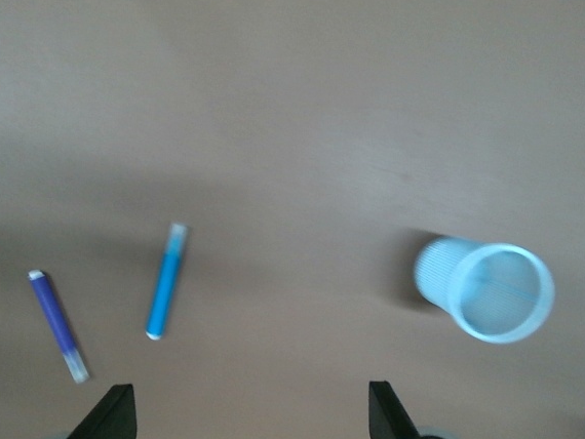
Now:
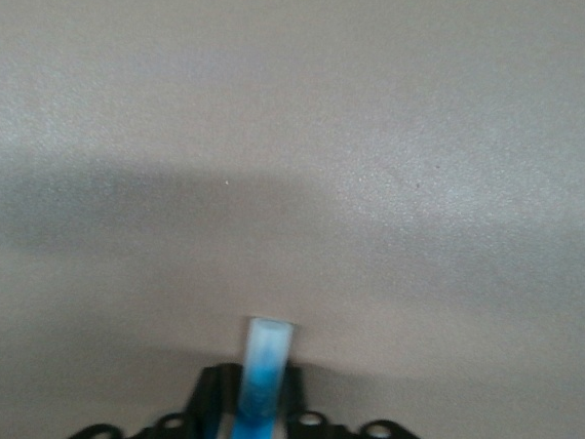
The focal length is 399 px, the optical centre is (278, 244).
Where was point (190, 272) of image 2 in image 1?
[152, 202]
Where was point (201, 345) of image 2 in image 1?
[155, 229]
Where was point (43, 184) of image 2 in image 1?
[102, 166]
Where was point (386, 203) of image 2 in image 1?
[223, 183]
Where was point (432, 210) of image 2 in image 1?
[240, 187]
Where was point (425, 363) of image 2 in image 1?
[236, 243]
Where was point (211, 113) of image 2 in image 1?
[164, 146]
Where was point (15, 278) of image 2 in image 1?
[88, 199]
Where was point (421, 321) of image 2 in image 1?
[235, 227]
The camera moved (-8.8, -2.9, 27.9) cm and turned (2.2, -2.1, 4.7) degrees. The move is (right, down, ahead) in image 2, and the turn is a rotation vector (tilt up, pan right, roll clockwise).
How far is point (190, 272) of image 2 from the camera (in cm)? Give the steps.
Match in image 1: (152, 202)
Lens distortion: small
Without the rotation = (152, 202) rotated by (-2.2, 2.1, -4.7) degrees = (166, 228)
Parallax in y = 228 − 272 = -44 px
Pixels from centre = 228 − 244 = -16 px
Depth = (focal length × move down − pixels from centre × move ahead) / parallax = (399 × (-2.9) − (-16) × 27.9) / (-44) = (-1157.1 − (-446.4)) / (-44) = -710.7 / (-44) = 16.2 cm
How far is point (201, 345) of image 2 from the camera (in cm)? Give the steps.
Match in image 1: (155, 229)
Lens distortion: small
Without the rotation = (155, 229) rotated by (-2.2, 2.1, -4.7) degrees = (171, 254)
Parallax in y = 254 − 345 = -91 px
Pixels from centre = 254 − 244 = 10 px
Depth = (focal length × move down − pixels from centre × move ahead) / parallax = (399 × (-2.9) − 10 × 27.9) / (-91) = (-1157.1 − 279) / (-91) = -1436.1 / (-91) = 15.8 cm
